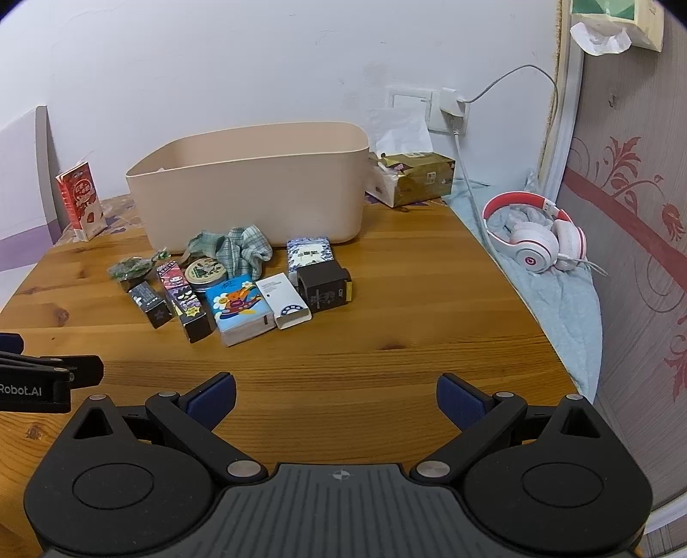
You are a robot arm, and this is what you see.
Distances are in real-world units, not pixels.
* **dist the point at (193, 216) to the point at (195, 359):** 0.169 meters
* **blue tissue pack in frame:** yes
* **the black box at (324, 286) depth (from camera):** 0.281 meters
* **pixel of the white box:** (284, 301)
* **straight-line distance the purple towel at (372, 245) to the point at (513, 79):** no purple towel in this image
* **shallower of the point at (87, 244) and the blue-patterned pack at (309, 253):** the blue-patterned pack at (309, 253)
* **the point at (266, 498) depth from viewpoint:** 0.047 meters
